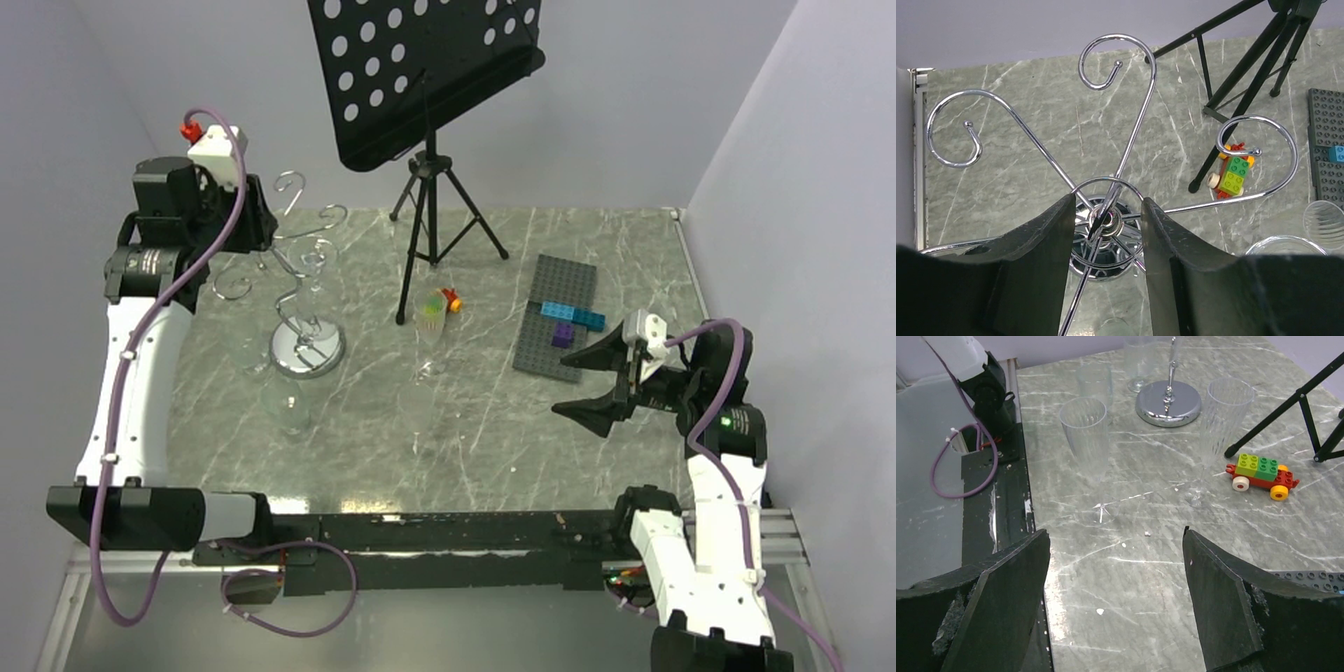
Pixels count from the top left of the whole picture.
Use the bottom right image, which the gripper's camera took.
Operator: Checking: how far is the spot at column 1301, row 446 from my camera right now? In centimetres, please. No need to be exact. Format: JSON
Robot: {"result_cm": 54}
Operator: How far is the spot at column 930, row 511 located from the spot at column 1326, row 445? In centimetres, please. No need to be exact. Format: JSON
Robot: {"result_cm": 71}
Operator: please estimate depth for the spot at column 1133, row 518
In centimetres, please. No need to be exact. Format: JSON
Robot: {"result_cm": 47}
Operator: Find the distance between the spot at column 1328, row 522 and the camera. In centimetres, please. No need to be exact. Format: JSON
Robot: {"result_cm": 45}
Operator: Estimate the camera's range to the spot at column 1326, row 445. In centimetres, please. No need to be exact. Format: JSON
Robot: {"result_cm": 48}
